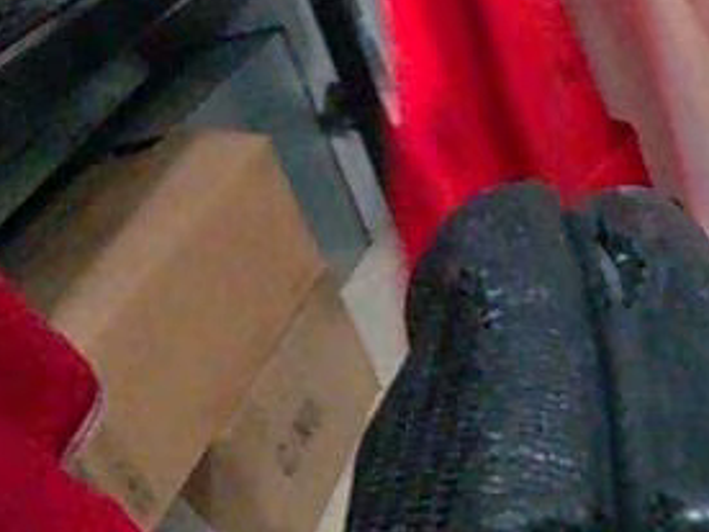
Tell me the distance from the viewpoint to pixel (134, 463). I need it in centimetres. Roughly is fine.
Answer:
108 cm
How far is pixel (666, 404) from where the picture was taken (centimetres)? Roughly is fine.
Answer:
6 cm
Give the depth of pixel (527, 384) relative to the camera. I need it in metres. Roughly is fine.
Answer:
0.06 m
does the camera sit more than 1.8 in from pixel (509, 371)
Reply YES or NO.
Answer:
YES
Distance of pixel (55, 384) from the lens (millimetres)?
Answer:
427 mm
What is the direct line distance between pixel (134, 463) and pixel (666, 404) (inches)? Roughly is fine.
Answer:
41 in
